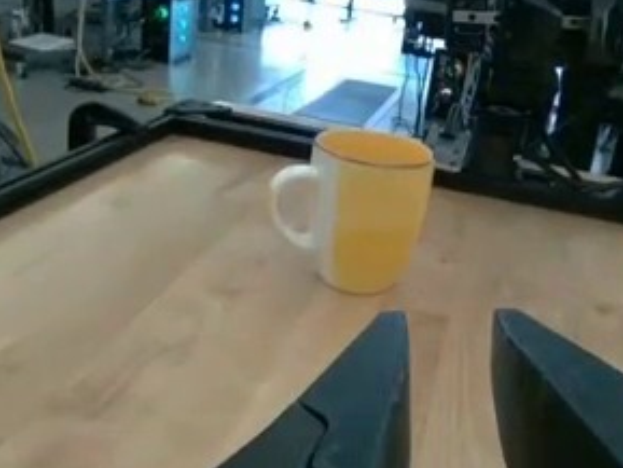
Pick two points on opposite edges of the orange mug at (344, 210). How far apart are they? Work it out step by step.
Real size ≈ 11.7 cm
Opposite edges: (327, 280), (365, 129)
Apparent size = √((365 - 327)² + (280 - 129)²) = 156 px
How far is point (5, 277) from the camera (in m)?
0.46
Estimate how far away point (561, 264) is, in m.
0.61
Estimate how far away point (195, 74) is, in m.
4.58
